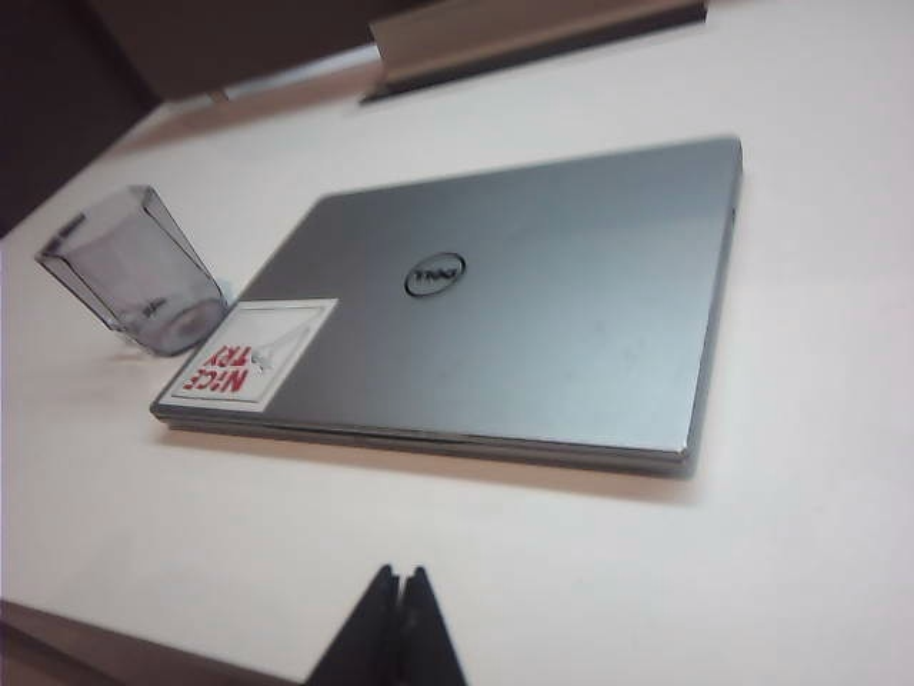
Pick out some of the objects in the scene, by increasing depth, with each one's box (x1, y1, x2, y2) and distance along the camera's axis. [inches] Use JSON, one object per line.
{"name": "silver laptop", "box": [151, 137, 741, 473], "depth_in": 12.9}
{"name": "clear plastic cup", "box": [36, 186, 227, 356], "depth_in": 16.6}

